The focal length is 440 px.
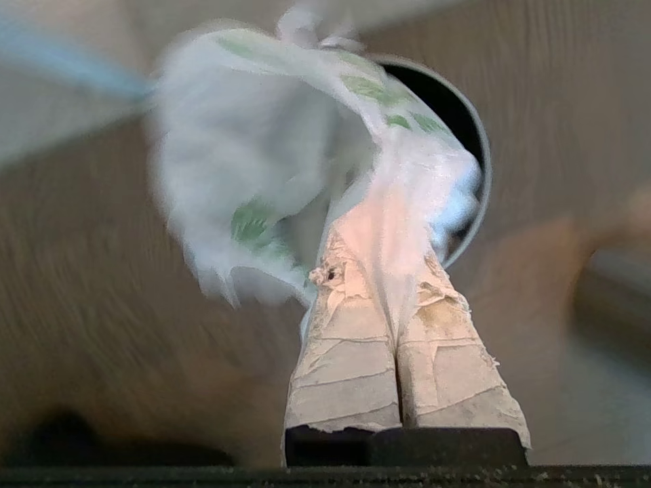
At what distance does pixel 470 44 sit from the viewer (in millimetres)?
666

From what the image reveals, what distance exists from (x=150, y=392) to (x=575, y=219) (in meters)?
0.763

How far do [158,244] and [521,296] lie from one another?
0.604 m

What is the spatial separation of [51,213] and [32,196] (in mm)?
35

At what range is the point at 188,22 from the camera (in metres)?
0.645

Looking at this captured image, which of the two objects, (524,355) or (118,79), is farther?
(524,355)

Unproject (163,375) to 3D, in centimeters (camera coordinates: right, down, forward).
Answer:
(-26.3, 21.3, 71.8)

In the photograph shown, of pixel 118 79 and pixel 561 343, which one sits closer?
pixel 118 79

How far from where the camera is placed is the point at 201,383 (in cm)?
72.7

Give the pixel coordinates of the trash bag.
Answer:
(257, 156)

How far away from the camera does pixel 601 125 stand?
705mm

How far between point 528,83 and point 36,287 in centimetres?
83.3

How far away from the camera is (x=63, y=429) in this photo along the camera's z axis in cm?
70.2

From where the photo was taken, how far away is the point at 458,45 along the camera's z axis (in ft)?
2.182

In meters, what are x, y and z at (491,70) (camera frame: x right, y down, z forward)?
(0.261, -0.273, 0.678)

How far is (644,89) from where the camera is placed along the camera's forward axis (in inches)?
27.41

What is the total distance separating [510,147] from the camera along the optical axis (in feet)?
2.292
